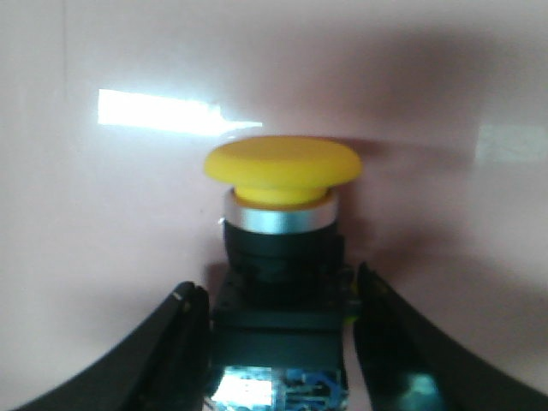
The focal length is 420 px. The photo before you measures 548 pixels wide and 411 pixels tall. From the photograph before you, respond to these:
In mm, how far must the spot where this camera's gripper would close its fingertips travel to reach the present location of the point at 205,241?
34

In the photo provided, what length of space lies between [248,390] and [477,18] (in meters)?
0.114

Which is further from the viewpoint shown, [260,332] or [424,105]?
[424,105]

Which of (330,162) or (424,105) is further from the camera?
(424,105)

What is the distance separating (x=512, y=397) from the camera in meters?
0.061

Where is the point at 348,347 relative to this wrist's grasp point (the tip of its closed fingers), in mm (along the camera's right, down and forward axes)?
(22, 17, 20)

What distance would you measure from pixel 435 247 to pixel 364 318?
41 mm

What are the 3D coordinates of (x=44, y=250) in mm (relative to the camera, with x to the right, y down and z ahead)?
(-73, 18, 137)

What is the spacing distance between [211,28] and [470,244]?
10.0 centimetres

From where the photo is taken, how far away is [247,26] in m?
0.120

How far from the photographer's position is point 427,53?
0.388 feet

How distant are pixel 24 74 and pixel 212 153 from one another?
68mm

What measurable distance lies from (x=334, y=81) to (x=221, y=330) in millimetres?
74

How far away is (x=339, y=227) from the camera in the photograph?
0.427 ft

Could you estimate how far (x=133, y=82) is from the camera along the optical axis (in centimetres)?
12.5

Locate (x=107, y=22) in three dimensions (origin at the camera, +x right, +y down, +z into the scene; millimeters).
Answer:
(-47, -49, 122)

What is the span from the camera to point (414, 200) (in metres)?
0.127

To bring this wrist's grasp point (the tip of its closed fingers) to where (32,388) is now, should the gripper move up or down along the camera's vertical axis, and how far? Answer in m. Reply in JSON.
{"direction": "down", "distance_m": 0.035}

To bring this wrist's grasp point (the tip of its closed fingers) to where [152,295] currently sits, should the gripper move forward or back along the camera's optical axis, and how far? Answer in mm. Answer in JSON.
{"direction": "forward", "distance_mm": 22}

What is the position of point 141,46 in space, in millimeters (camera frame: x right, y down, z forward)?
(-37, -43, 122)

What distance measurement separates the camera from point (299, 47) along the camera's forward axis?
0.393 feet

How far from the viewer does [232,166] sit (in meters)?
0.096

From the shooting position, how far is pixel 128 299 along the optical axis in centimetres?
13.9

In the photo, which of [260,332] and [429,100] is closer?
[260,332]

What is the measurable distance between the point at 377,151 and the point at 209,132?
0.050 meters
